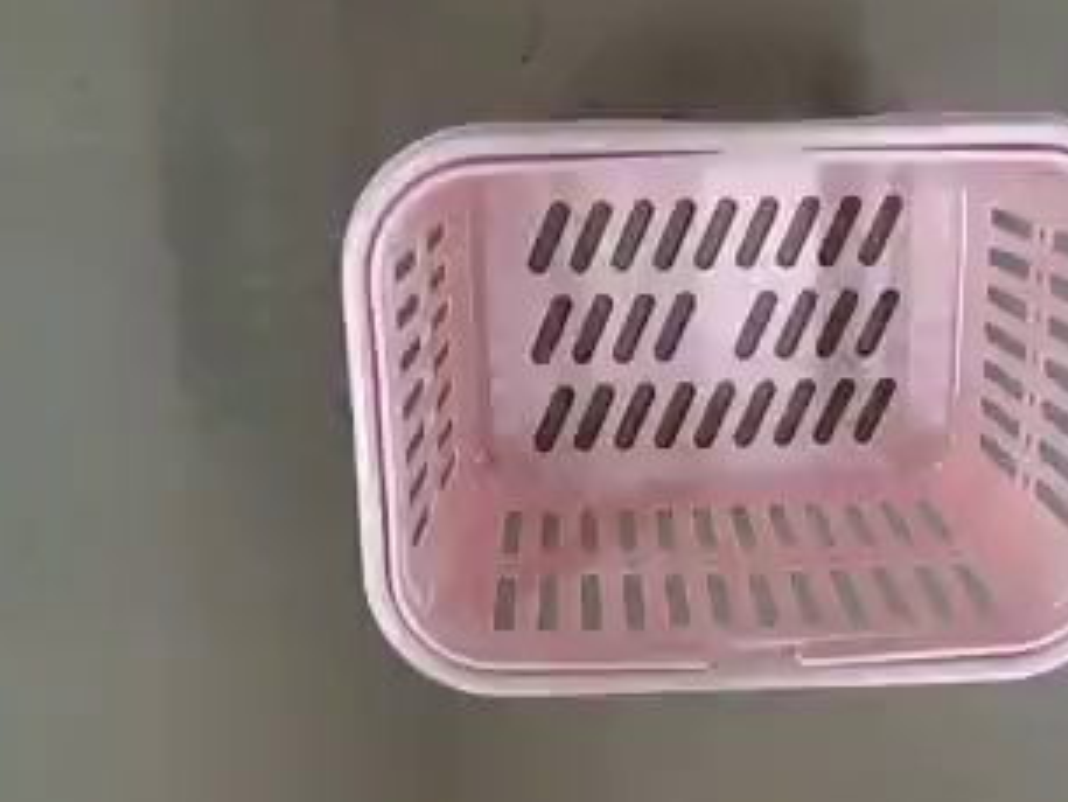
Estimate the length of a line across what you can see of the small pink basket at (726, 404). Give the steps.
Real span ≈ 19.5 cm
Edge pixels: (754, 129), (760, 685)
Apparent span = sqrt((760 - 754)^2 + (685 - 129)^2) = 556 px
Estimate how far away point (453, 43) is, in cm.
57.3
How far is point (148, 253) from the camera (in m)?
0.59
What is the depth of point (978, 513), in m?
0.58
